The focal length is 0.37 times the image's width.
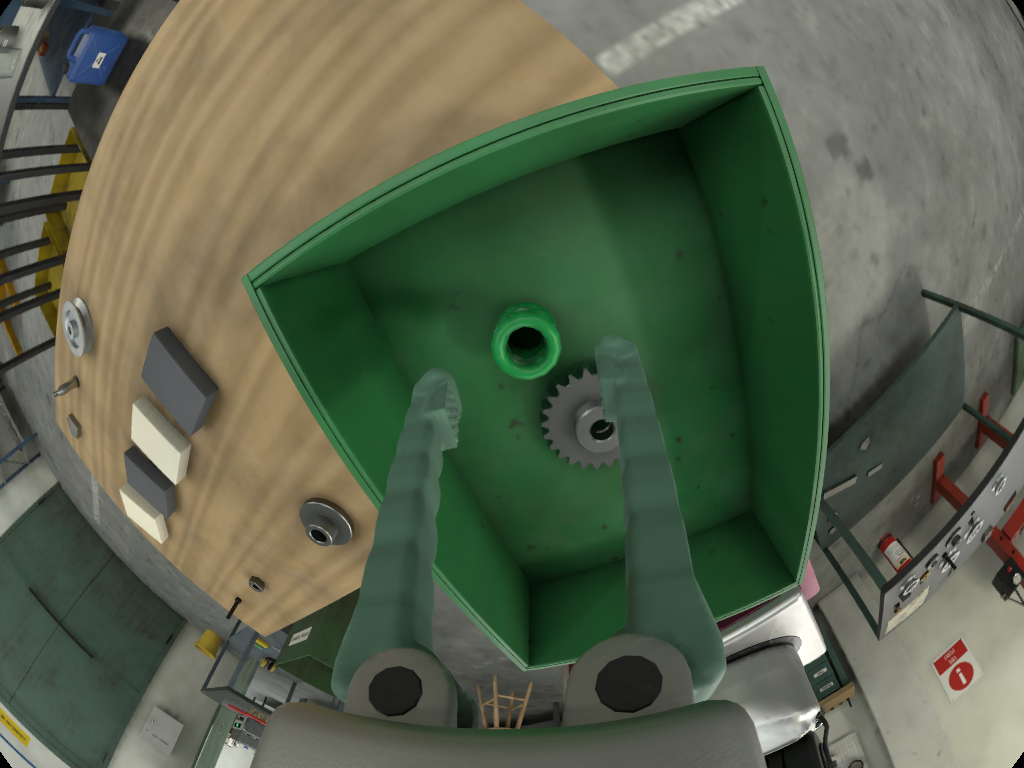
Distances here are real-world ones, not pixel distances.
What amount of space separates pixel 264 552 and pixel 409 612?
2.102ft

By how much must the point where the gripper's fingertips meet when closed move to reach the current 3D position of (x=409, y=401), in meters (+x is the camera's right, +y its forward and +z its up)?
(-0.077, 0.080, -0.015)

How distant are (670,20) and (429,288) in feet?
4.471

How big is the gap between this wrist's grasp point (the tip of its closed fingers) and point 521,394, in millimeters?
90

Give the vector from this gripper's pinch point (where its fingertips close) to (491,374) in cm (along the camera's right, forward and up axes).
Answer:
(-2.0, 8.4, 0.4)

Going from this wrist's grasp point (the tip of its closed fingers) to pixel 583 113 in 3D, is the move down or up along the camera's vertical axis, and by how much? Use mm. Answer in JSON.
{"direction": "up", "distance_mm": 95}

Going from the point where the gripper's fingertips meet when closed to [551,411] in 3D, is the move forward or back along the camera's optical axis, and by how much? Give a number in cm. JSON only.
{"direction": "forward", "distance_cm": 7.6}

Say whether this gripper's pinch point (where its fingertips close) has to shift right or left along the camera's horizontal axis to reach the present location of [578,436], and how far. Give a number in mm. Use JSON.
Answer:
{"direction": "right", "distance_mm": 37}

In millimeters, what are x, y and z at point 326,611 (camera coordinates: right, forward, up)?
(-870, 1413, -1067)

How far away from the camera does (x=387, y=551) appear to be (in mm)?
77

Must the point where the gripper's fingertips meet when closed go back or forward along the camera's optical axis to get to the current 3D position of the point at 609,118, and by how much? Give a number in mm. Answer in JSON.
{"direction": "back", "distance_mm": 54}

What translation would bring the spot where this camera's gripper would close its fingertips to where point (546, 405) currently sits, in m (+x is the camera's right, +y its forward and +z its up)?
(0.017, 0.080, -0.017)

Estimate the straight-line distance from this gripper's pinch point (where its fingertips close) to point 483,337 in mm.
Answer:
83

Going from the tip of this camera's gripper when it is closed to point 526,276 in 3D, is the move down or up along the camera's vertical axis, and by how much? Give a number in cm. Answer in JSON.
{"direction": "up", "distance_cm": 6.4}

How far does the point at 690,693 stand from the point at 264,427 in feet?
1.607

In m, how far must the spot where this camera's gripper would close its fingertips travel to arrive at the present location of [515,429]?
0.107

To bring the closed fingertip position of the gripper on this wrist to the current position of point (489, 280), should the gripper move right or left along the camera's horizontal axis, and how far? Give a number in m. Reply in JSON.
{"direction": "left", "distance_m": 0.021}

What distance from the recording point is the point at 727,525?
0.304 m

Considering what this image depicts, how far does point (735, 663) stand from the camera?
0.912 ft

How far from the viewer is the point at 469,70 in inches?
9.72
